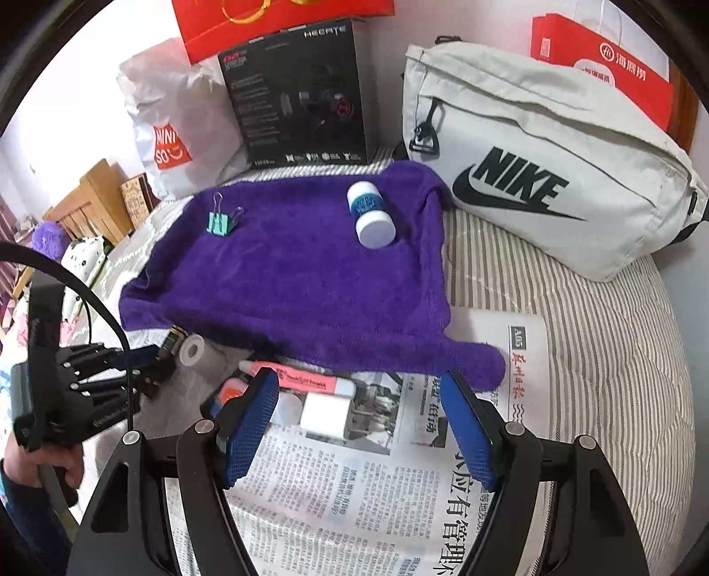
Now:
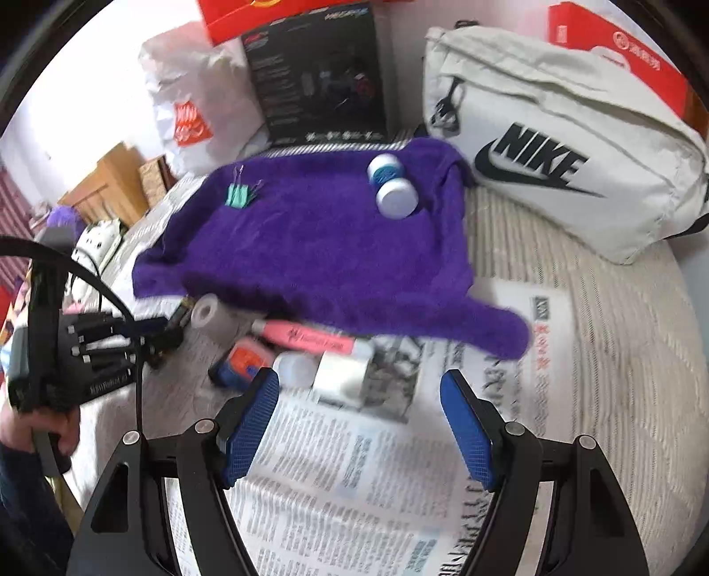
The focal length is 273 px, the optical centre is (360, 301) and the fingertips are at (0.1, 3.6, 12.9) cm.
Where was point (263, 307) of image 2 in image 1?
[248, 344]
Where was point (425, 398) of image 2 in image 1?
[405, 431]
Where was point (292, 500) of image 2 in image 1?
[288, 527]
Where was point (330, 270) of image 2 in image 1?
[313, 303]
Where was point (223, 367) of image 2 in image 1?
[214, 407]
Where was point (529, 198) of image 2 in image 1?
[508, 221]
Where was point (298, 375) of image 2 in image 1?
[285, 413]
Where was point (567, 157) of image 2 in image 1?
[548, 181]
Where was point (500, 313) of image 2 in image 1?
[477, 346]
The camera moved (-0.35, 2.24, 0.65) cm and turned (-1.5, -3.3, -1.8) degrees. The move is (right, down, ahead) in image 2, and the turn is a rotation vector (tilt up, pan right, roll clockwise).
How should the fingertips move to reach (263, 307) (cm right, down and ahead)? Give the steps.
Same point in image 1: (248, 344)
Lens distortion: too large to triangulate
Depth ≈ 21.0 cm
Right of the camera ≈ -7.8 cm
Down from the camera ≈ 0.5 cm
Offset = (right, down, depth) - fingertips = (-7.8, 0.5, 21.0) - (0.1, 3.6, 12.9) = (-7.9, -3.1, 8.1) cm
Between the fingers? no
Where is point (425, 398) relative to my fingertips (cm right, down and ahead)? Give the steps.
Same point in image 1: (405, 431)
Lens distortion: too large to triangulate
Depth ≈ 16.3 cm
Right of the camera ≈ 4.1 cm
Down from the camera ≈ 6.2 cm
Offset = (right, down, depth) - fingertips = (4.1, 6.2, 16.3) - (0.1, 3.6, 12.9) = (4.0, 2.6, 3.4) cm
Between the fingers? no
